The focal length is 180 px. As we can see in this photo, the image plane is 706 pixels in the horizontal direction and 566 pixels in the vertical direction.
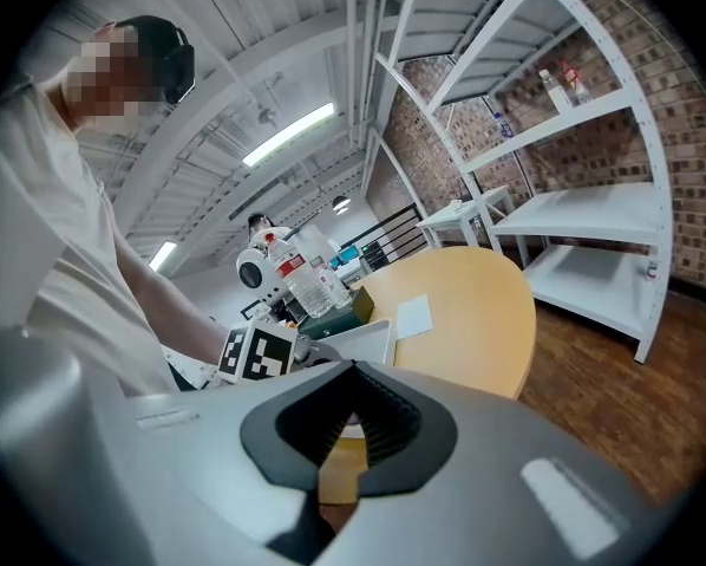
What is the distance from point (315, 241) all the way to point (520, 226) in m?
1.023

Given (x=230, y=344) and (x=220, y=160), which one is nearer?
(x=230, y=344)

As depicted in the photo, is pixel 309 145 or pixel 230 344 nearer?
pixel 230 344

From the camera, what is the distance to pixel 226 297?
402.3 cm

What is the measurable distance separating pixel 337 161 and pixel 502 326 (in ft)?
15.104

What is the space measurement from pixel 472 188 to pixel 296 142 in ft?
9.731

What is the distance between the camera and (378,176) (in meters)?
3.830

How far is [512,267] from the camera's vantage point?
32.1cm

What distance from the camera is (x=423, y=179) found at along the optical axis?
7.888 ft

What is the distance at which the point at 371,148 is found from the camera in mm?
3141

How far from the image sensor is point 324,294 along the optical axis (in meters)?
0.574

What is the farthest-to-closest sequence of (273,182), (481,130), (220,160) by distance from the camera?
(273,182)
(220,160)
(481,130)

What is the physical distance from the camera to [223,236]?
149.84 inches

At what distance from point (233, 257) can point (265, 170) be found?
2798mm

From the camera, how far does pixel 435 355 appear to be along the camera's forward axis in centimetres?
27.7

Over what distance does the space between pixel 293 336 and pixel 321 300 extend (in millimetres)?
364

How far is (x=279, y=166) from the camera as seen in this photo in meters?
2.587

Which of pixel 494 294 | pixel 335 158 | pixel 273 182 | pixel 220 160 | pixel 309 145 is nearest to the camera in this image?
pixel 494 294

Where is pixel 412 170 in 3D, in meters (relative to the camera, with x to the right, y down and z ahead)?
(0.967, -1.828, 2.519)

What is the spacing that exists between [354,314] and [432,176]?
2.550m

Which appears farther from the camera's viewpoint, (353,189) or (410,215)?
(353,189)

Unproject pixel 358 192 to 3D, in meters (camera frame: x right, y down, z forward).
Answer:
(0.138, -2.522, 4.599)

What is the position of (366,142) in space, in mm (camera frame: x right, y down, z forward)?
(269, -2936, 3123)
